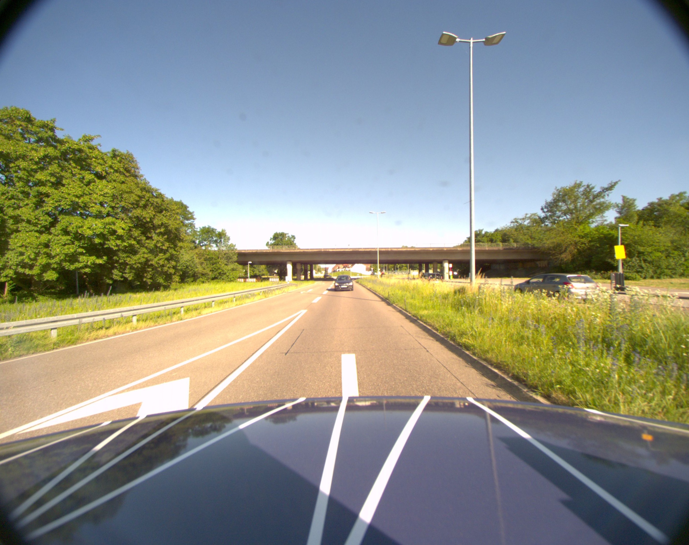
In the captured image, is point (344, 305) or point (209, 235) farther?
point (209, 235)

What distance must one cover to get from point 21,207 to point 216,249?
32940 mm

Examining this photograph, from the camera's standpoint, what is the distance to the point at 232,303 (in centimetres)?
1375

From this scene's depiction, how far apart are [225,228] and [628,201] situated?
7495 centimetres

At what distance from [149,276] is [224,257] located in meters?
30.4

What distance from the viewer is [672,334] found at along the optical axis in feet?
10.8

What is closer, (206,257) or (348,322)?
(348,322)

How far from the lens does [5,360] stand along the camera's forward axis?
215 inches

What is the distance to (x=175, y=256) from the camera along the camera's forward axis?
19.5m

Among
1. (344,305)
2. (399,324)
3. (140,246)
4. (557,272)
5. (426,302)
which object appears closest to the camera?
(399,324)

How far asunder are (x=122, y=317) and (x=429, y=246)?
4787 cm

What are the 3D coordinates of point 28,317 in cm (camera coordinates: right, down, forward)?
(-1185, 158, 903)

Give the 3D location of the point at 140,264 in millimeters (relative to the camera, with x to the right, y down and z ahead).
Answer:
(-14341, -713, 16891)

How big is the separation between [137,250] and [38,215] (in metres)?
4.70

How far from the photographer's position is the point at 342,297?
54.5ft

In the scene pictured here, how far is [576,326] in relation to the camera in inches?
159

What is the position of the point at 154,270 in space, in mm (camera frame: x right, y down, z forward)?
(-14628, -344, 18490)

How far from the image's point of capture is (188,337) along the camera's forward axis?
7301mm

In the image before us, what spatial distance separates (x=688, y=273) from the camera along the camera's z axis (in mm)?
34286

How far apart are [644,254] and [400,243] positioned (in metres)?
35.1

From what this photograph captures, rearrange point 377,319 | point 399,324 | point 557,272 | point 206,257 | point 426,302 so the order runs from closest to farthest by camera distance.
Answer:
1. point 399,324
2. point 377,319
3. point 426,302
4. point 206,257
5. point 557,272

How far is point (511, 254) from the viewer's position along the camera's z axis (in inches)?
1970

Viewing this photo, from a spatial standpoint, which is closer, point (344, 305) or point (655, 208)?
point (344, 305)
